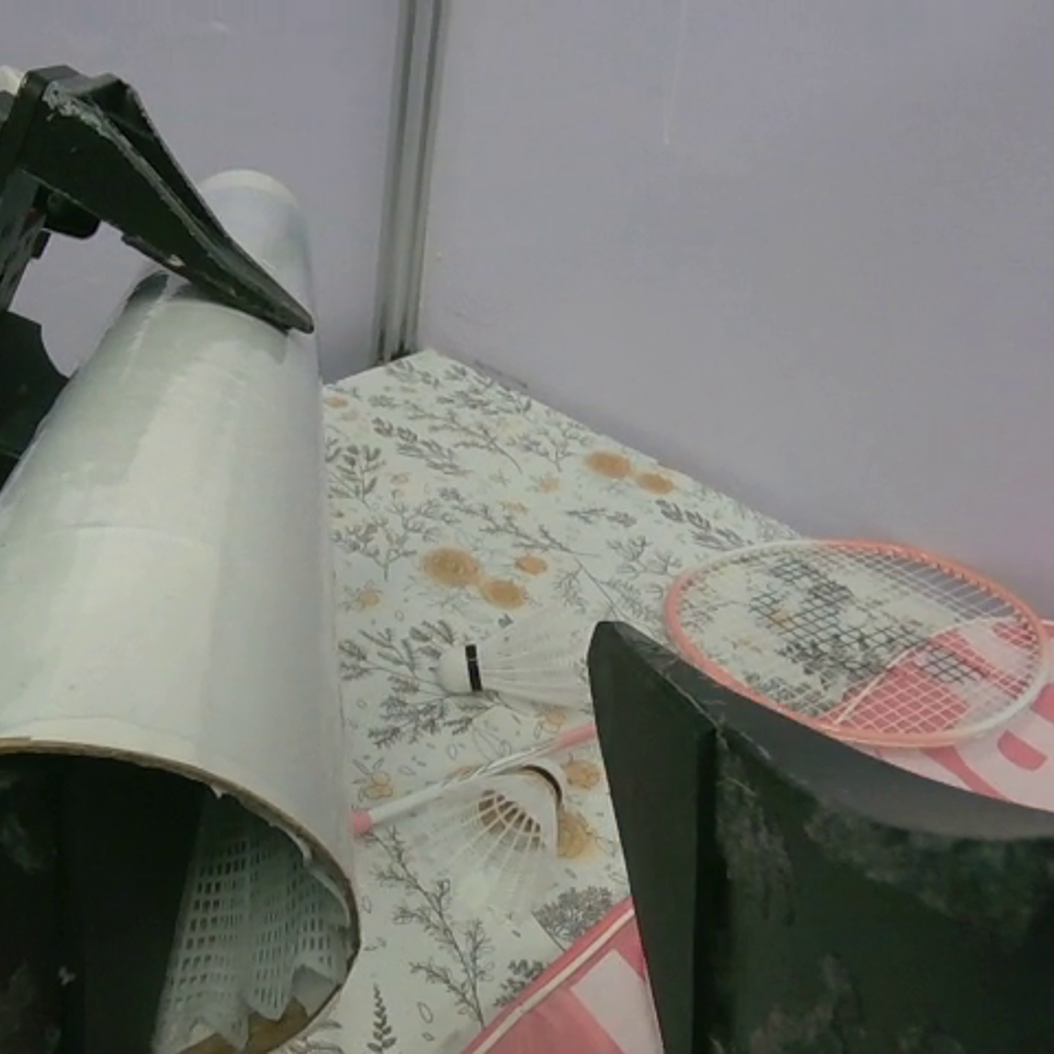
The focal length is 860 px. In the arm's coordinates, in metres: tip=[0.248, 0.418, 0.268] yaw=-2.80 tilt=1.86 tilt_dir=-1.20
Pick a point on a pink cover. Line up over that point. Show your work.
Pink cover: pixel (591, 1004)
Going straight down, the gripper lands: below the picture
Error right in the picture ≈ 0.090 m
Error up in the picture ≈ 0.067 m
Picture right, in the arm's axes = (cos(yaw), sin(yaw)) = (cos(-2.80), sin(-2.80)) = (-0.942, -0.335)
Picture up, in the arm's axes = (-sin(yaw), cos(yaw)) = (0.335, -0.942)
Move = error right × picture right + error up × picture up = 0.090 × (-0.942, -0.335) + 0.067 × (0.335, -0.942) = (-0.062, -0.093) m
Goal = tip + move = (0.248, 0.418) + (-0.062, -0.093) = (0.186, 0.325) m
Distance to move = √((-0.062)² + (-0.093)²) = 0.112 m
Lined up before moving (within 0.02 m)? 0.112 ≥ 0.02, so no
